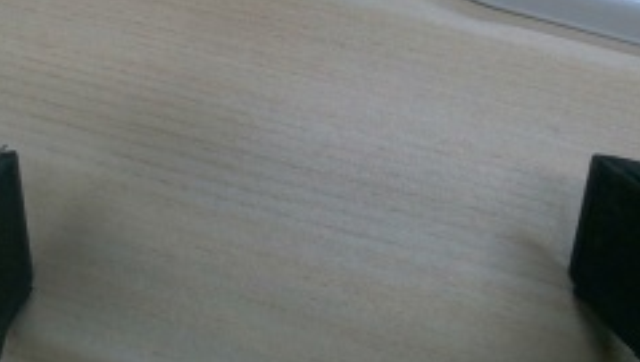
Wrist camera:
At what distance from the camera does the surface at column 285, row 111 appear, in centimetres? About 11.1 centimetres from the camera.
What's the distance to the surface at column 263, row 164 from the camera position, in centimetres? Estimated at 10.6 centimetres.
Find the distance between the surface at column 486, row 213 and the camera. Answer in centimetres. 10.8 centimetres.
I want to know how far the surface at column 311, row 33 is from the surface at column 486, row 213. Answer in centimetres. approx 4.9 centimetres
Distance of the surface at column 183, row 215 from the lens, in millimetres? Roughly 101 millimetres from the viewpoint.
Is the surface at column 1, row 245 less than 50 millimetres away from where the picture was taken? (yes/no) no
